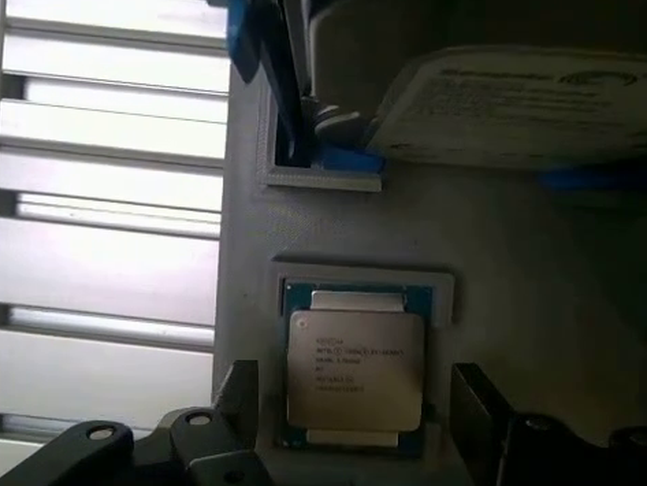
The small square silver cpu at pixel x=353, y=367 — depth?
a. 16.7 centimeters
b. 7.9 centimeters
a
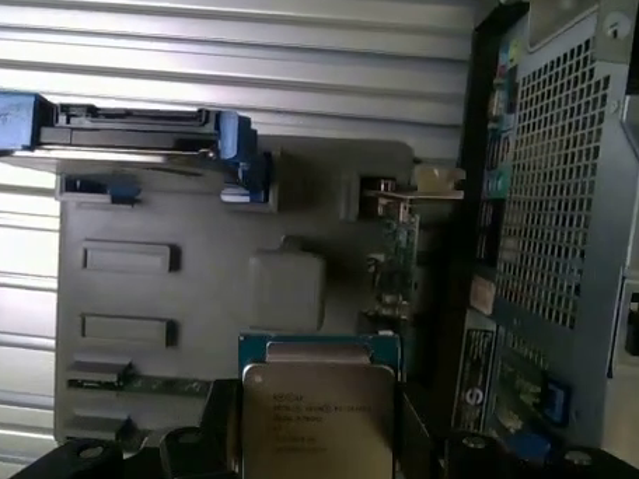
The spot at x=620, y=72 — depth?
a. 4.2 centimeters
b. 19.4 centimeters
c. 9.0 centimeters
b
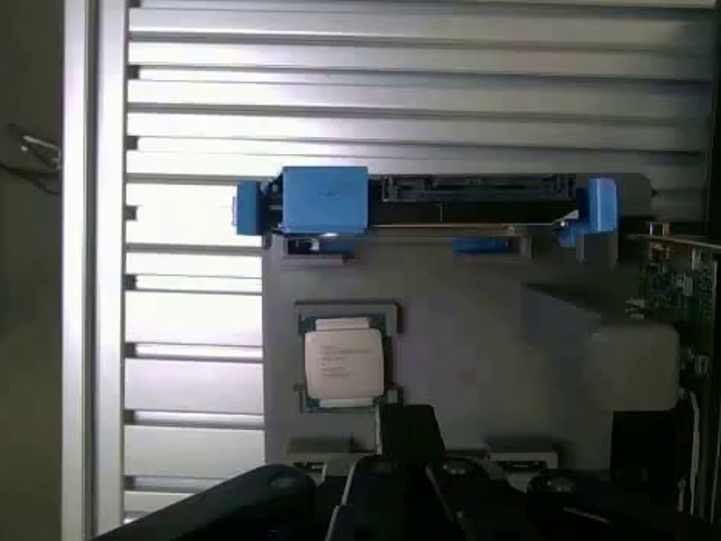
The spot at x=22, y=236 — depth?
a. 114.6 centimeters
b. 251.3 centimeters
a
